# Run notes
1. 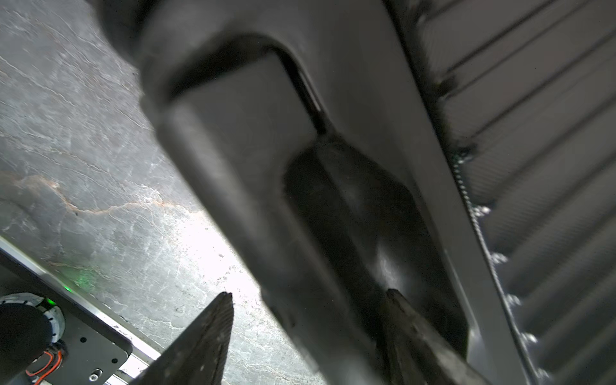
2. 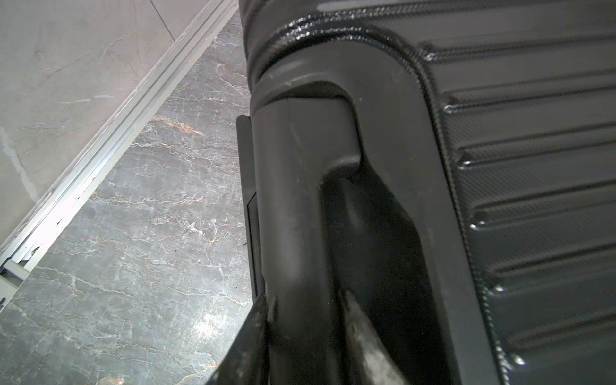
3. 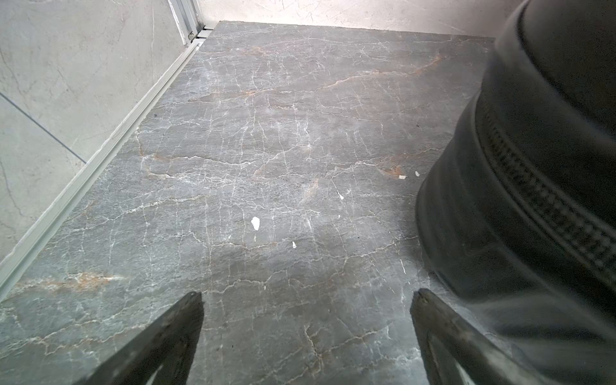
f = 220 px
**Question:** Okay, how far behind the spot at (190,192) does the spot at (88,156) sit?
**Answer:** Around 0.071 metres deeper.

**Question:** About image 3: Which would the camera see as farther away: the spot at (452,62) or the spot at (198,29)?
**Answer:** Looks like the spot at (198,29).

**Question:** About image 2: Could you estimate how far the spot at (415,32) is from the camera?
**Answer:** Roughly 0.081 metres.

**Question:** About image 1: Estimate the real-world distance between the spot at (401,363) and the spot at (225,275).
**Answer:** Somewhere around 0.246 metres.

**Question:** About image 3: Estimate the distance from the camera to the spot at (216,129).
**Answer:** Its depth is about 0.227 metres.

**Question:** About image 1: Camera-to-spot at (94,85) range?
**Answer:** 0.222 metres from the camera.

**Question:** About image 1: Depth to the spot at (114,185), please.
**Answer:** Approximately 0.236 metres.

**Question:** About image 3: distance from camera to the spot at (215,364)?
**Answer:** Looks like 0.122 metres.

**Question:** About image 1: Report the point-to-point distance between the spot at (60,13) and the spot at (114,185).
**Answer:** I'd say 0.162 metres.

